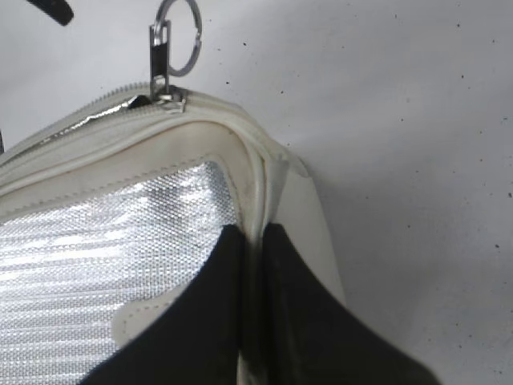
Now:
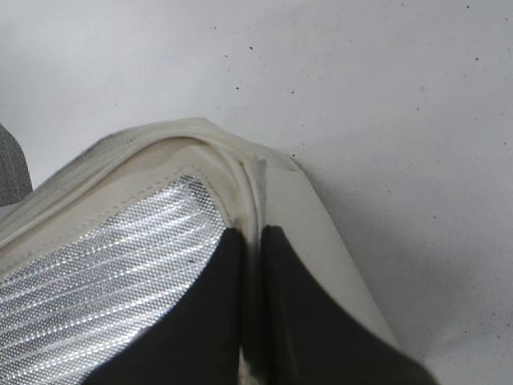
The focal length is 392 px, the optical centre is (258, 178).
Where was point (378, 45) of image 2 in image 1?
[370, 53]
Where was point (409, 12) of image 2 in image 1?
[403, 24]
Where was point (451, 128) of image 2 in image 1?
[432, 141]
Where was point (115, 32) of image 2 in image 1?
[107, 13]
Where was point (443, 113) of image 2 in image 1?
[426, 126]
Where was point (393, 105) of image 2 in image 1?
[379, 114]
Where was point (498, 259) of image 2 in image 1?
[466, 271]
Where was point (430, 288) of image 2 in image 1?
[399, 294]
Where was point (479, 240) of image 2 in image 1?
[449, 251]
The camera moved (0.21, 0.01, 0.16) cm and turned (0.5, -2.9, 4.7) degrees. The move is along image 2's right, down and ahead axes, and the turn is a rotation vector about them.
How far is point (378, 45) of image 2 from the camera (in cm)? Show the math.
Match in image 1: (370, 53)
Lens distortion: small
Corrected for the turn = (370, 53) rotated by (-0.5, 2.9, -4.7) degrees = (381, 45)
Shift in x = 381 - 378 = 3 px, too small to triangulate
Depth ≈ 23.9 cm
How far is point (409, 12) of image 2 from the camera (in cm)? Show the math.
Match in image 1: (403, 24)
Lens distortion: small
Corrected for the turn = (403, 24) rotated by (-0.5, 2.9, -4.7) degrees = (412, 13)
Shift in x = 412 - 409 = 3 px, too small to triangulate
Depth ≈ 23.3 cm
